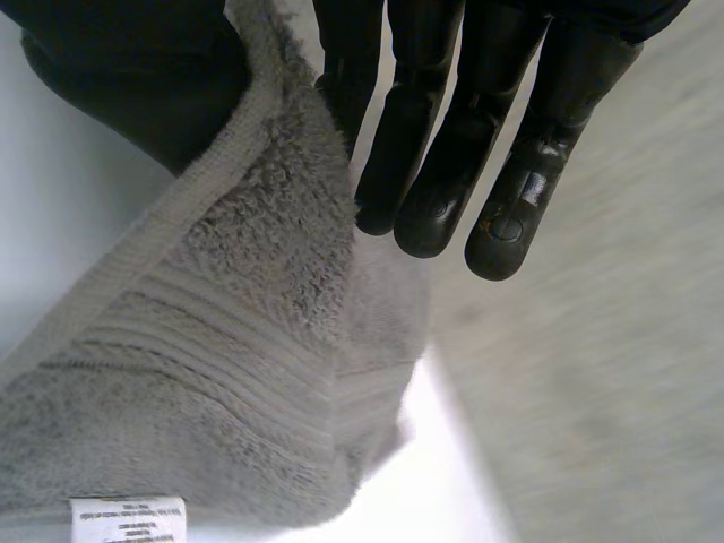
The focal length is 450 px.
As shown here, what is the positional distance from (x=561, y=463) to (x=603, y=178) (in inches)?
14.07

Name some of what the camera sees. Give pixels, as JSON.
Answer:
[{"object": "white label", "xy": [127, 518]}]

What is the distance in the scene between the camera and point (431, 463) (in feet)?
1.797

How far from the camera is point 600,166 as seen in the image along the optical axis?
1.803ft

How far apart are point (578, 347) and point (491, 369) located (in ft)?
0.361

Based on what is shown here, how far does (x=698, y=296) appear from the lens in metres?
0.501

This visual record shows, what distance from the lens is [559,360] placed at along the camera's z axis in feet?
1.824

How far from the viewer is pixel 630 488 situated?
52.1cm

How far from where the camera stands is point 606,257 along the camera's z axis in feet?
1.774

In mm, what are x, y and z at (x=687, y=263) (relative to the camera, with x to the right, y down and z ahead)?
(378, -6, 507)

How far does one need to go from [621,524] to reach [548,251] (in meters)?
0.335

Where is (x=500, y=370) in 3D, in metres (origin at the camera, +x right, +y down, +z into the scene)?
(0.187, 0.135, 0.583)

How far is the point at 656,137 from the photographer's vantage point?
20.71 inches

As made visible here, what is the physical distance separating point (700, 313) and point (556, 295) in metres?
0.152

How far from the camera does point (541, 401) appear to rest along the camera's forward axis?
0.562 meters
